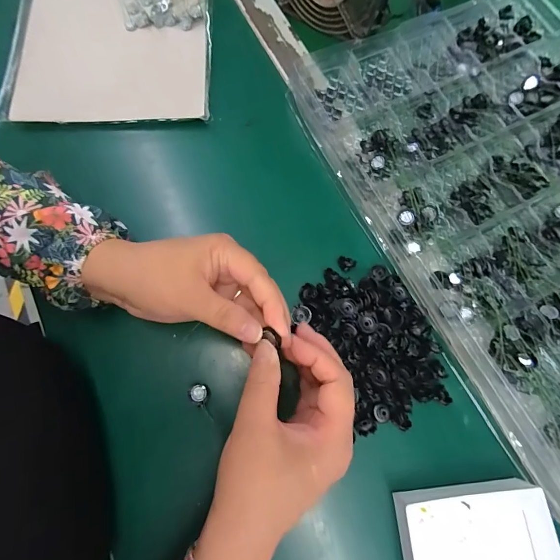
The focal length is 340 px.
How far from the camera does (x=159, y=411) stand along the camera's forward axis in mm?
288

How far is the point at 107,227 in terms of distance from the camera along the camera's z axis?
0.802ft

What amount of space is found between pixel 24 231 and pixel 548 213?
43.5cm

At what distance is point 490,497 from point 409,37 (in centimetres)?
43.3

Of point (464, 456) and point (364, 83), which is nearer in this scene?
point (464, 456)

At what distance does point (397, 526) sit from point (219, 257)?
0.234m

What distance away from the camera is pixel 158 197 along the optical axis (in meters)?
0.410

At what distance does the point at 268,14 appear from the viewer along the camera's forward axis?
38.9 centimetres

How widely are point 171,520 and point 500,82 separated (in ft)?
1.689

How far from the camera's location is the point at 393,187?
1.028 ft

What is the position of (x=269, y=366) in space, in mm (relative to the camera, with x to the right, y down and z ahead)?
(-6, 51, 203)

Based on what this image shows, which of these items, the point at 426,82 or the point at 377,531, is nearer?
the point at 377,531

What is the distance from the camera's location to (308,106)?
0.335 meters

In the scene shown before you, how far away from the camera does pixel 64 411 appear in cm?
26.6

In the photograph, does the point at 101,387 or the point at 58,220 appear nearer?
the point at 58,220

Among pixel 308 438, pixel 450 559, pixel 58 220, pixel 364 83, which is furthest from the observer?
pixel 364 83

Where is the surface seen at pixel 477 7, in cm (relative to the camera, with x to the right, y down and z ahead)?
(21.5, -29.9, 37.5)

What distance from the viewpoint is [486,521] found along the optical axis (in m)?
0.259

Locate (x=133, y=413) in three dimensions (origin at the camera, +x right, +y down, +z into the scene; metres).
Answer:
(-0.122, 0.110, 0.283)

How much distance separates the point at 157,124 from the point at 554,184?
39.1cm

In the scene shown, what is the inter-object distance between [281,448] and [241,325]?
7.1 cm

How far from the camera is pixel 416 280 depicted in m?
0.310

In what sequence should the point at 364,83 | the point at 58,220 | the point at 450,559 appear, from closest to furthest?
1. the point at 58,220
2. the point at 450,559
3. the point at 364,83
